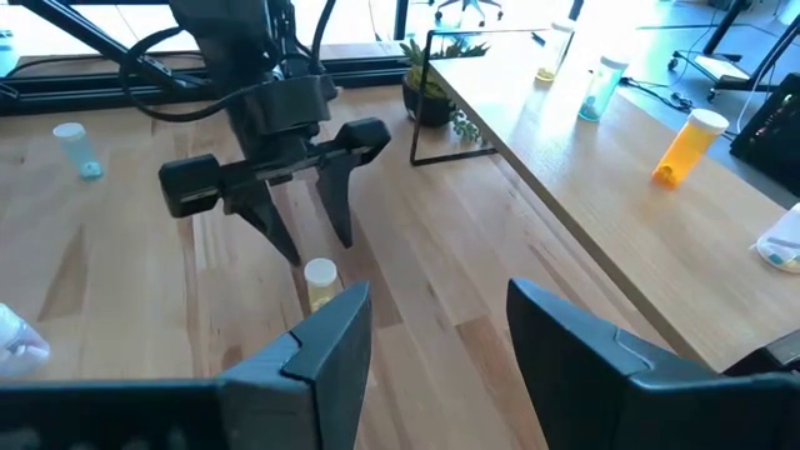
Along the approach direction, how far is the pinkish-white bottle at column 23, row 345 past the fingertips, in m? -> 0.153 m
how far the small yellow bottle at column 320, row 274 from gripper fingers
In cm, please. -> 24.7 cm
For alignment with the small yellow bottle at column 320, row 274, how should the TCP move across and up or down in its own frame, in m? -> 0.085 m left; 0.102 m down
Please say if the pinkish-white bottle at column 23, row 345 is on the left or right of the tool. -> left
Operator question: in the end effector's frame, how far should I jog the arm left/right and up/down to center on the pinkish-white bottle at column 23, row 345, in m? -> 0.299 m left; 0.134 m down
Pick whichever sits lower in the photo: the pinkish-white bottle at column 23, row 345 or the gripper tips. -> the pinkish-white bottle at column 23, row 345
